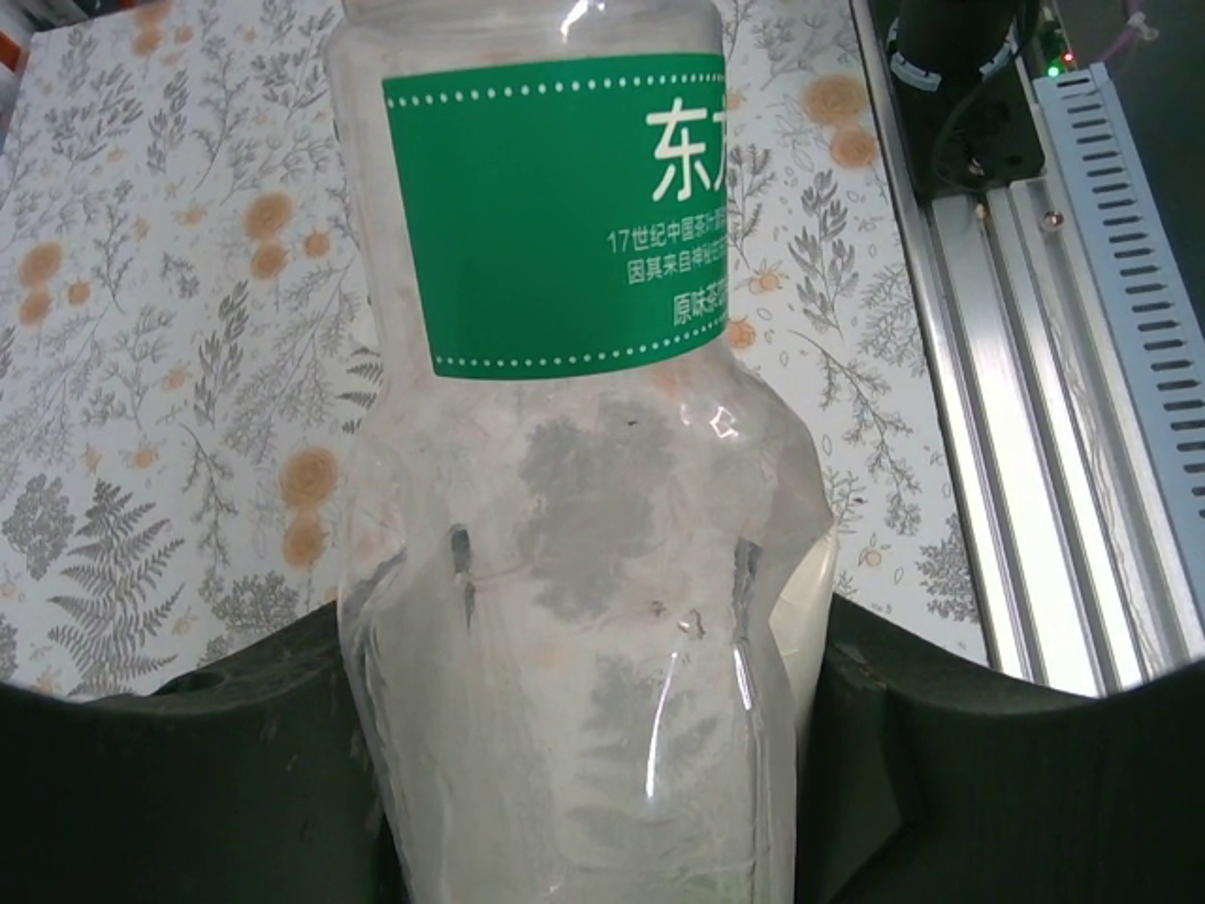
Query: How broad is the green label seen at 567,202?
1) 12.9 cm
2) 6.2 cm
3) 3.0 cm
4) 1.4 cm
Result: 3) 3.0 cm
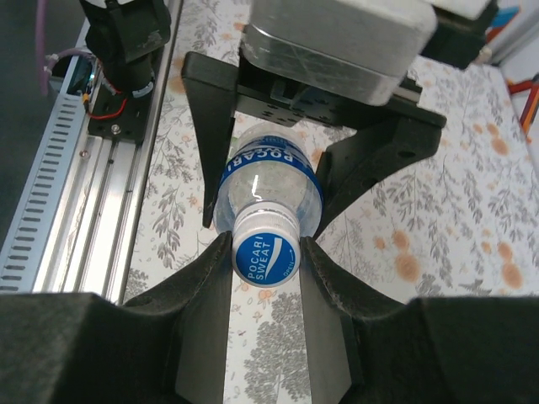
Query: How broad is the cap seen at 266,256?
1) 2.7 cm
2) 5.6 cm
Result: 1) 2.7 cm
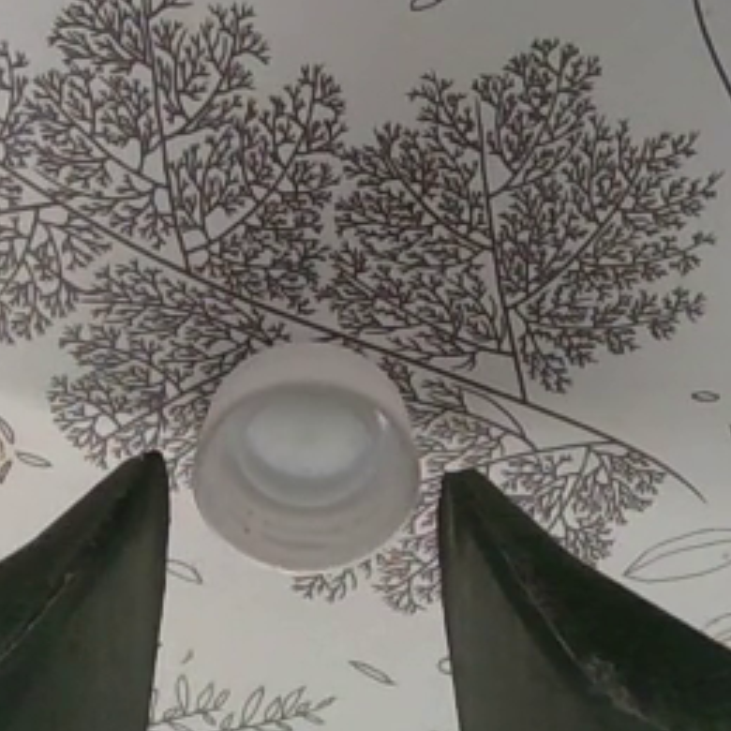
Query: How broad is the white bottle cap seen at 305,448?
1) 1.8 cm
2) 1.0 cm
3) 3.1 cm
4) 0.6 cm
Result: 3) 3.1 cm
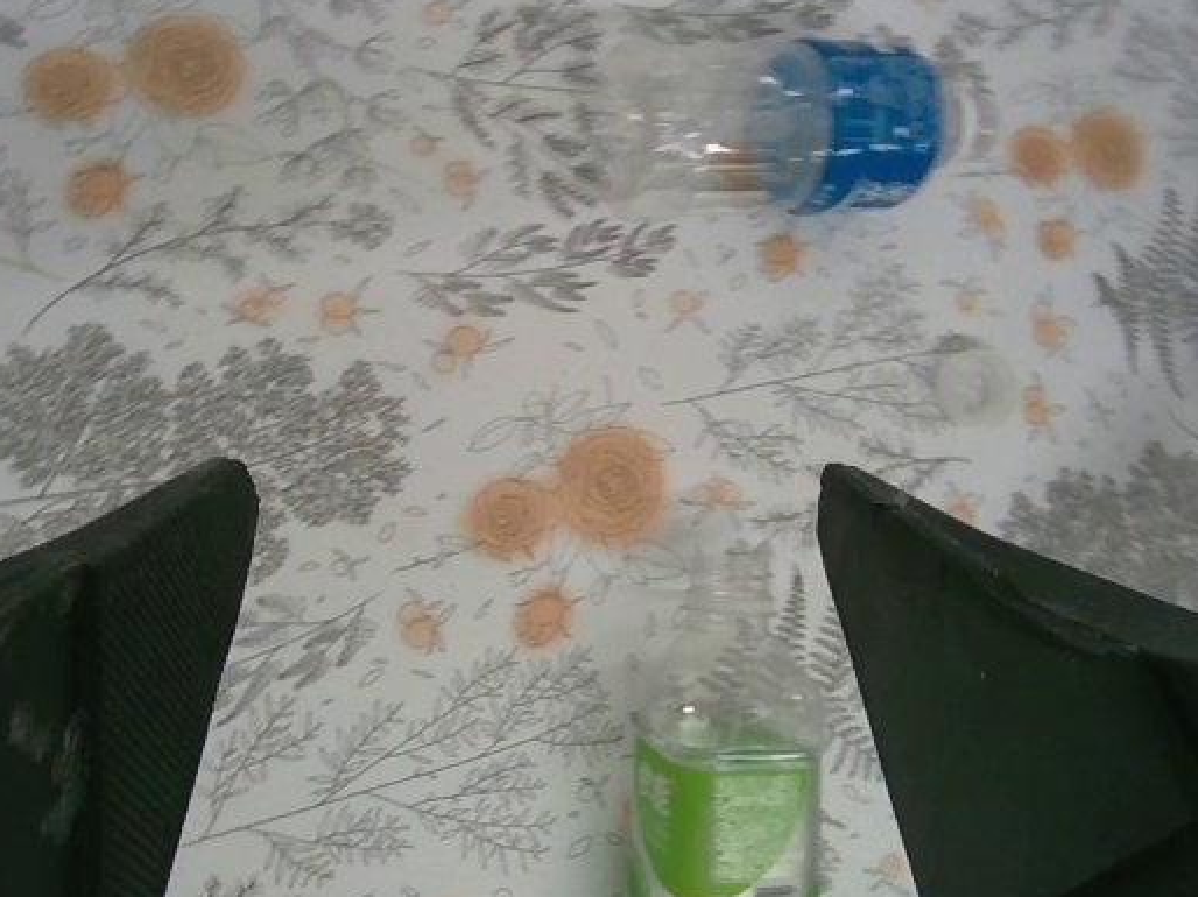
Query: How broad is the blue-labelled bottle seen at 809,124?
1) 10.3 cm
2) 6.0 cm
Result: 2) 6.0 cm
